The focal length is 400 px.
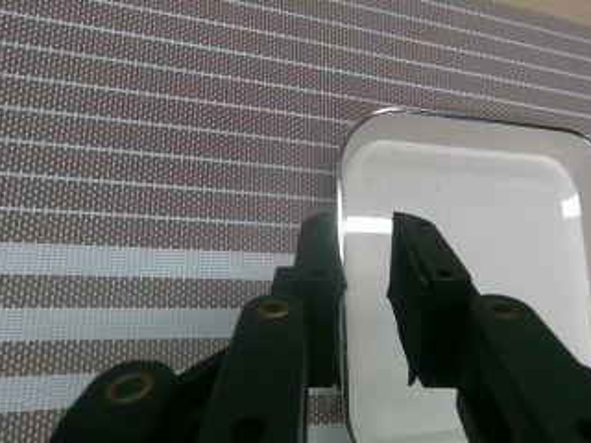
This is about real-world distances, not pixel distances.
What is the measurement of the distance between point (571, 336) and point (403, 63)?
163 mm

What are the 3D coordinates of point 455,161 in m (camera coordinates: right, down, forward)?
(0.079, -0.030, 0.193)

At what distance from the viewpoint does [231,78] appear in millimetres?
177

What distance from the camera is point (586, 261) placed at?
0.200 metres

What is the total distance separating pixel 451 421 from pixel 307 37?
18.7cm

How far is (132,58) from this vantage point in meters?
0.170

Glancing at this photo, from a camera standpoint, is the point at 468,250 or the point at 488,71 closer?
the point at 468,250

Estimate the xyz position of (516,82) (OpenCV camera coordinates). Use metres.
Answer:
(0.124, -0.078, 0.214)

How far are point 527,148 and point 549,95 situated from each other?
0.152ft

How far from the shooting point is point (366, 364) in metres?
0.166

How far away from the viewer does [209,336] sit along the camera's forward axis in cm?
15.7

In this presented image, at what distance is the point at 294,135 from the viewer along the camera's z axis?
179 mm

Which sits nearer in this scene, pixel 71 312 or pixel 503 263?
pixel 71 312

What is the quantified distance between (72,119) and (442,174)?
0.161m

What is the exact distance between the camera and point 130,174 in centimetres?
16.1

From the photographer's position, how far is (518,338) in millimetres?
62

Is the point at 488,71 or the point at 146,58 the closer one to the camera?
the point at 146,58

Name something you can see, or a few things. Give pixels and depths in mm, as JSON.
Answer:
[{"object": "striped mat", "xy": [119, 185], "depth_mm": 160}, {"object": "square white metal tray", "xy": [488, 202], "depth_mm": 194}]
